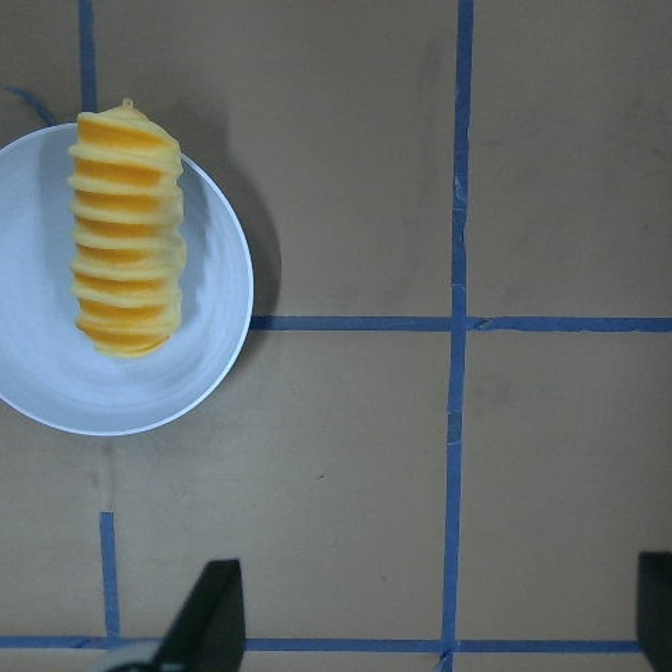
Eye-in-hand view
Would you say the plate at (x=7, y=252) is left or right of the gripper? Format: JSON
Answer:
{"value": "left"}
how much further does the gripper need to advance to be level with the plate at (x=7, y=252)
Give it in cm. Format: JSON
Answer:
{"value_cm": 28.5}
